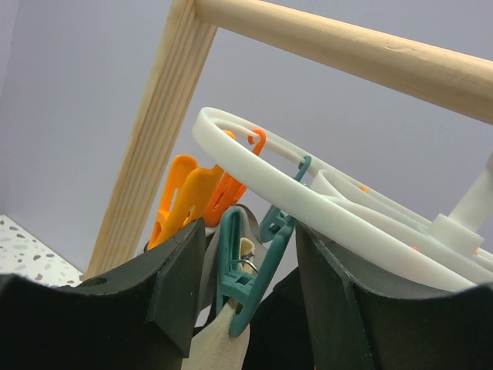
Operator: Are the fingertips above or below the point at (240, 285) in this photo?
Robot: In the photo, the fingertips are above the point at (240, 285).
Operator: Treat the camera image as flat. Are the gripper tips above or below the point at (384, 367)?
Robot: The gripper tips appear above the point at (384, 367) in the camera image.
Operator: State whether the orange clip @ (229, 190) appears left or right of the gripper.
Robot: Left, as far as I can tell.
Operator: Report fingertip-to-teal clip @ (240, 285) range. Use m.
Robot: I estimate 0.028 m.
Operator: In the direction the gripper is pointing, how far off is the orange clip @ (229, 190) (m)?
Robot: Approx. 0.018 m.
